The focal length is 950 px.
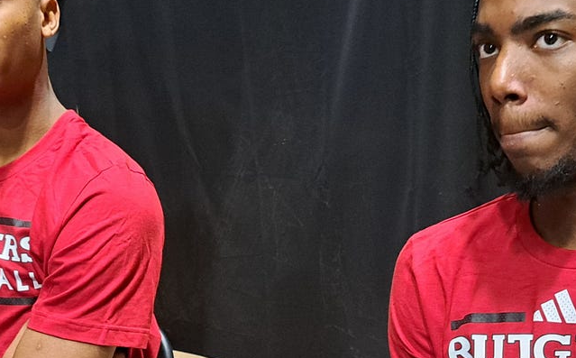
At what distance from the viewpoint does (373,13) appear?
2719 millimetres

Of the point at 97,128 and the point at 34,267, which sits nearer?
the point at 34,267

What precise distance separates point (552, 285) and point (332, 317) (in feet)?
6.34

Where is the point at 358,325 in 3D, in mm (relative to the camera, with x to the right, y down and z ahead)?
(218, 456, 2932)

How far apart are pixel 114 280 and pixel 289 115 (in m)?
1.52

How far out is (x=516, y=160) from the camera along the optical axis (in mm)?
1077

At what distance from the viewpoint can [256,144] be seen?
9.96ft

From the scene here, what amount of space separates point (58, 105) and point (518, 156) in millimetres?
959

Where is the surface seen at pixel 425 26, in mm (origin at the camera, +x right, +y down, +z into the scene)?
(371, -409, 2600)

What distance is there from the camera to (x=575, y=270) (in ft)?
3.58

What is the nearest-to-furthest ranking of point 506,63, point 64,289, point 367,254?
point 506,63 < point 64,289 < point 367,254

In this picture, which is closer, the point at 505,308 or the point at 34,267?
the point at 505,308

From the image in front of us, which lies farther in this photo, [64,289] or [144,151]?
[144,151]

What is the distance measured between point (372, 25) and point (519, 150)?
5.62 ft

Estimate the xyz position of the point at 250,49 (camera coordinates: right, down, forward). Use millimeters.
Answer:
(-112, -393, 2981)

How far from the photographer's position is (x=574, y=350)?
107 centimetres

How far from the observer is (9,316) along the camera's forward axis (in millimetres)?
1595

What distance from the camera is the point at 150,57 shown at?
3.18 m

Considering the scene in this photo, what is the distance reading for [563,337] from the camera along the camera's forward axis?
1.07 meters

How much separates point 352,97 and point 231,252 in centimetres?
70

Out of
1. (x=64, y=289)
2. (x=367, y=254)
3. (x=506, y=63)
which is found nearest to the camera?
(x=506, y=63)

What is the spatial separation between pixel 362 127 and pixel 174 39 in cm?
71

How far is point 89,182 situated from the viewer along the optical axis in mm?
1565
